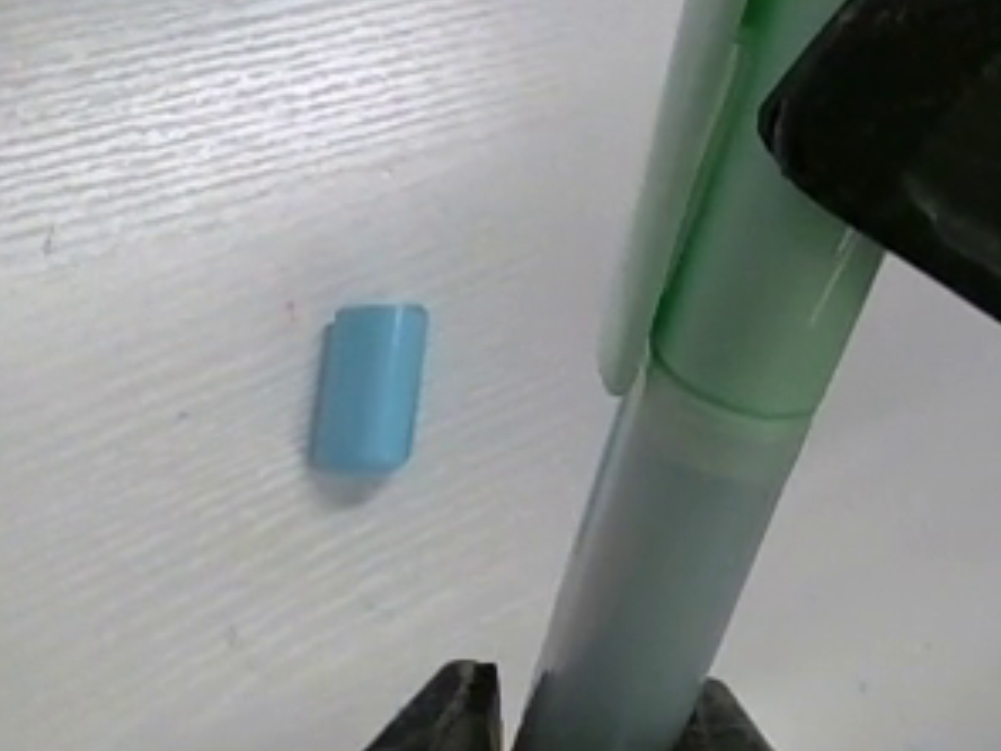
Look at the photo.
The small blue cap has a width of 24 millimeters.
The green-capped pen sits 98 millimeters from the camera.
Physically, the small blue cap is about 41 millimeters in length.
